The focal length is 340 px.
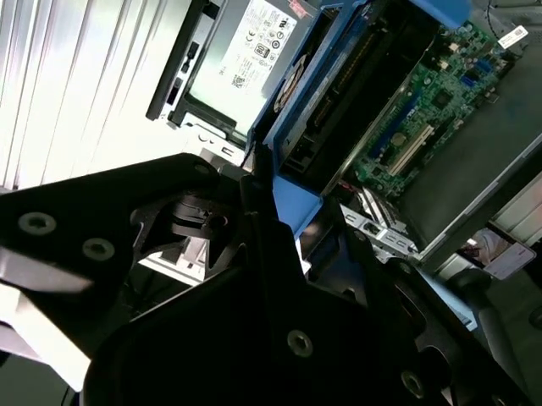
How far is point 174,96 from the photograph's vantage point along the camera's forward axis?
0.306 m

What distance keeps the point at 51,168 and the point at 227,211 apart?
544 mm

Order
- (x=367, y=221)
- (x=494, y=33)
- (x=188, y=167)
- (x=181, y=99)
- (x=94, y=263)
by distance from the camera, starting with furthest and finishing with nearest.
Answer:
(x=494, y=33) → (x=367, y=221) → (x=181, y=99) → (x=188, y=167) → (x=94, y=263)

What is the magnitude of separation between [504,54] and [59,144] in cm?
63.4

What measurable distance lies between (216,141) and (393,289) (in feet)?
0.838

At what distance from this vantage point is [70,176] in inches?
21.20

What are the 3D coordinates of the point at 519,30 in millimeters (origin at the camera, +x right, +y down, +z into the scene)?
(270, -186, 359)

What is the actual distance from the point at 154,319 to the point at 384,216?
0.406 metres

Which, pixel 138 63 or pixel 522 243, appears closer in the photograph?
pixel 138 63

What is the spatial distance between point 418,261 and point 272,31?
0.301m

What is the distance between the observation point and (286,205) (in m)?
0.144

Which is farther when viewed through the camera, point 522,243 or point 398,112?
point 522,243

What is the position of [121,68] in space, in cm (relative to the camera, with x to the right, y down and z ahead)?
(-20.3, -18.3, 45.5)

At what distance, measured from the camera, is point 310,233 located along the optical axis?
140mm

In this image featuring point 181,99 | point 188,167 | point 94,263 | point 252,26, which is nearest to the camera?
point 94,263

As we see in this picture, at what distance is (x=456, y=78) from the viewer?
1.423 feet

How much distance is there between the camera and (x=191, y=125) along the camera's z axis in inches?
12.41

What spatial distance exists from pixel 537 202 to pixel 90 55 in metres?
0.712

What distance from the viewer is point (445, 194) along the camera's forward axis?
1.357 feet

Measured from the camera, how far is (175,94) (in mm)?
305

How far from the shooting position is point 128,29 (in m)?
0.431

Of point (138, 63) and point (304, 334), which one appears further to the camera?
point (138, 63)

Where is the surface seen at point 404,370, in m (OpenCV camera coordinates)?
(0.029, 0.037, 0.072)
